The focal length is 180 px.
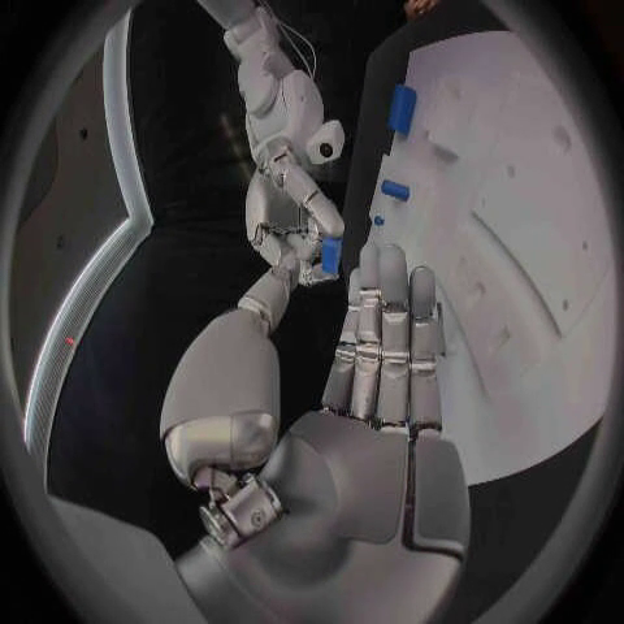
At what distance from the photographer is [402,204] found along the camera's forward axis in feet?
0.693

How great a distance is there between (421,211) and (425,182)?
0.102ft

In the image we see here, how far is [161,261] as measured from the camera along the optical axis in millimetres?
1049

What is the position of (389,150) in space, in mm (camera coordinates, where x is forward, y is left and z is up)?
(269, -144, 253)

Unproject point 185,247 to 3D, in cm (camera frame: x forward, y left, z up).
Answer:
(111.5, 99.9, 40.5)

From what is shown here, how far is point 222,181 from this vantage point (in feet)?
3.646

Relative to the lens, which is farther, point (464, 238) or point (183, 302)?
point (183, 302)

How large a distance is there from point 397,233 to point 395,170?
8.4 cm

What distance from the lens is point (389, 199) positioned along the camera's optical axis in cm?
24.6

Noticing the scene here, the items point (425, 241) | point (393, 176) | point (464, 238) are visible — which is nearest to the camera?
point (464, 238)

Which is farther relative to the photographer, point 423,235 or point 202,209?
point 202,209

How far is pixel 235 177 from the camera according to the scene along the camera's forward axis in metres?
1.097

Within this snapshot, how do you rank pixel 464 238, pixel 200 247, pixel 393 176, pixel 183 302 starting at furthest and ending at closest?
pixel 200 247
pixel 183 302
pixel 393 176
pixel 464 238

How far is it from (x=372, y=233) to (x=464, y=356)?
285mm

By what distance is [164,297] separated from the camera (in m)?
0.891

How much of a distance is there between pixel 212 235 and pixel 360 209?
117.9 centimetres

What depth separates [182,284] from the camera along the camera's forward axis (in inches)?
37.31

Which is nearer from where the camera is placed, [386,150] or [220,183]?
[386,150]

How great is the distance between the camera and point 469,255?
111 mm

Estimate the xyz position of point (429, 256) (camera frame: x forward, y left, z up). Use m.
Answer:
(0.169, -0.128, 0.051)

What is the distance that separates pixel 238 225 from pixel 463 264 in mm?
1412

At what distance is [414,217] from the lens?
191 mm

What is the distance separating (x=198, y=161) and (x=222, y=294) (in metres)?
0.902
